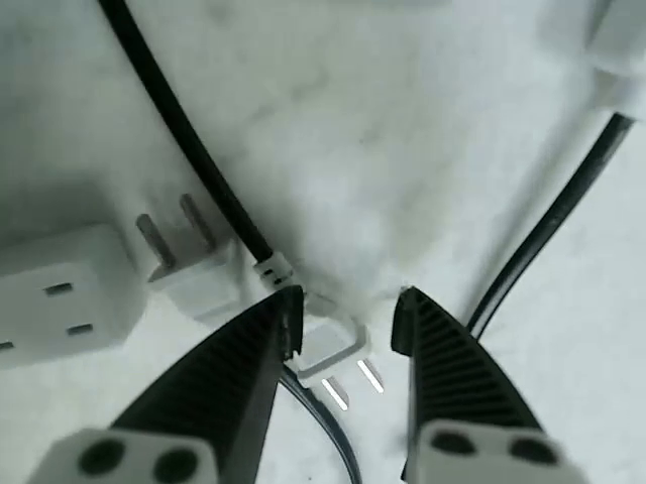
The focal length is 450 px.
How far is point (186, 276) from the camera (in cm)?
11.8
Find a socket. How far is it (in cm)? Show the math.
Location: (61, 296)
Opposite edges: (52, 237), (75, 353)
Size in pixels = sqrt((75 - 52)^2 + (353 - 237)^2) = 118 px
Actual size ≈ 3.1 cm
Depth = focal length * actual size / size in pixels = 450 * 3.1 / 118 = 11.8 cm
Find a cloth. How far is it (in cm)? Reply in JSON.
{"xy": [424, 121], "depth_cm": 11.5}
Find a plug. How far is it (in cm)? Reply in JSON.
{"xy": [328, 346], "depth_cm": 12.8}
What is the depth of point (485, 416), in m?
0.08
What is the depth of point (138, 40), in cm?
10.5
